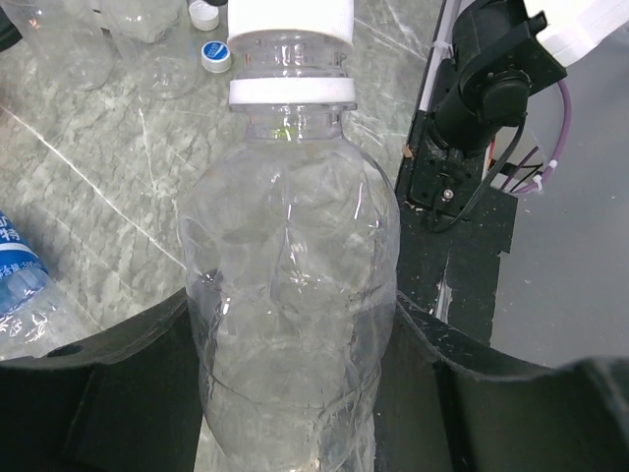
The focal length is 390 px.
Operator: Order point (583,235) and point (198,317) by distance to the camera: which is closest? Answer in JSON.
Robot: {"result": "point (198,317)"}
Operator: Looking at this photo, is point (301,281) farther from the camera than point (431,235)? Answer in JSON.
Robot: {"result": false}
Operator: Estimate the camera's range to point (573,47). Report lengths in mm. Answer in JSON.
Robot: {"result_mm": 267}
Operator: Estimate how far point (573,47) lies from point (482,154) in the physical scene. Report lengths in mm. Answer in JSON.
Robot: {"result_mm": 140}
